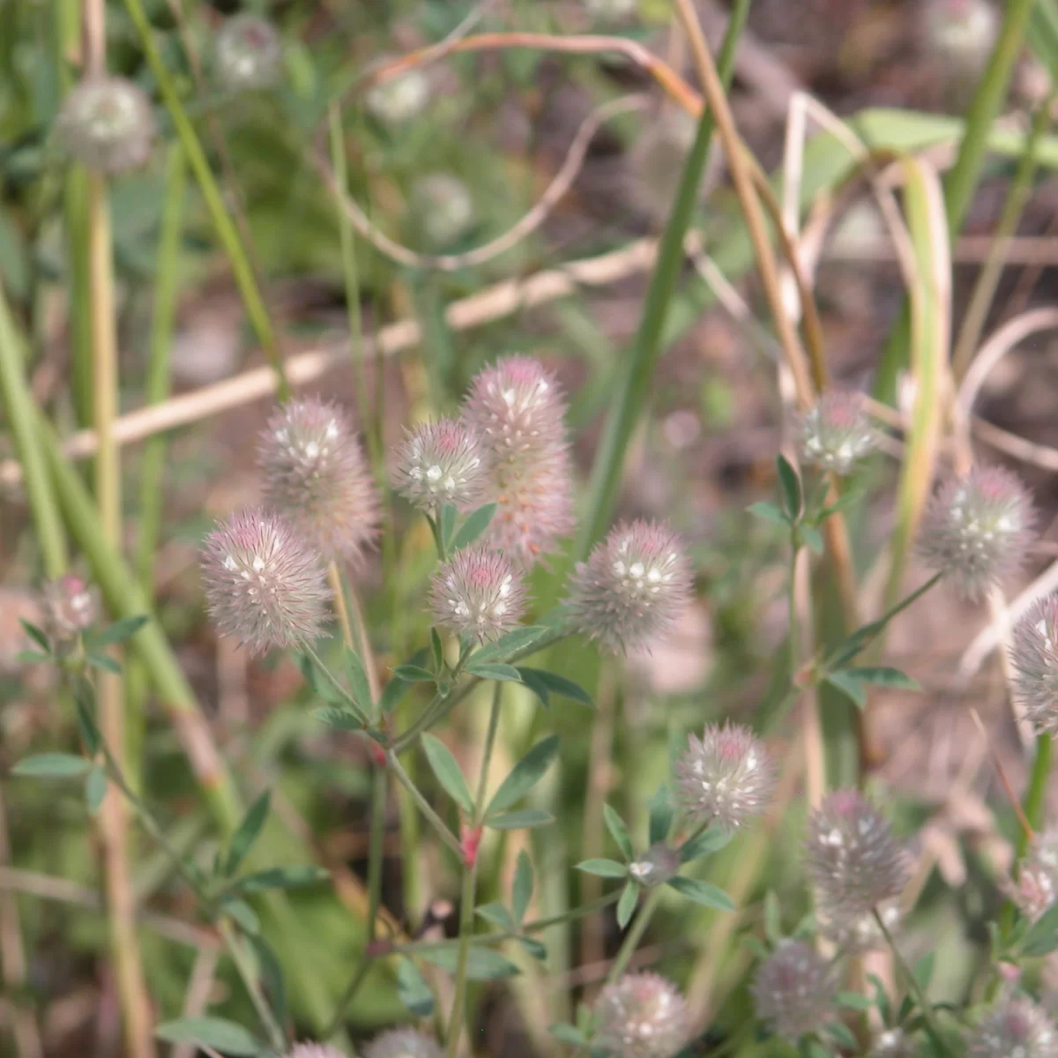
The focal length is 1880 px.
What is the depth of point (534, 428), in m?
0.176
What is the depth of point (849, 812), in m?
0.187
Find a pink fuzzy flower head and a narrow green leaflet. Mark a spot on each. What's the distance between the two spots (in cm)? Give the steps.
Pink fuzzy flower head: at (524, 456), depth ≈ 17.8 cm
Narrow green leaflet: at (448, 772), depth ≈ 19.0 cm
Gap across the image ≈ 3.2 cm
Depth gap = 19.0 − 17.8 = 1.2 cm
Straight-line distance = √(gap across the image² + depth gap²) = √(3.2² + 1.2²) = 3.4 cm
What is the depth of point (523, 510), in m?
0.180
